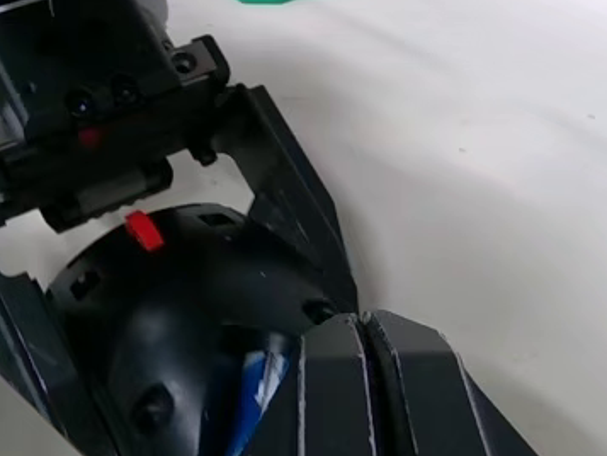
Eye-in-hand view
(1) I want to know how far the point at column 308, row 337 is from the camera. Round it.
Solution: 0.09 meters
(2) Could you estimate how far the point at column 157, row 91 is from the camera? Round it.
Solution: 0.16 meters
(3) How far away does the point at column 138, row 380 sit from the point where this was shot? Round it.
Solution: 0.13 meters
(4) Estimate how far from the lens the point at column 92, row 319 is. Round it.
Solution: 0.15 meters
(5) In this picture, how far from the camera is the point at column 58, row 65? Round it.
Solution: 0.15 meters
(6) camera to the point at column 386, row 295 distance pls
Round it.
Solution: 0.17 meters
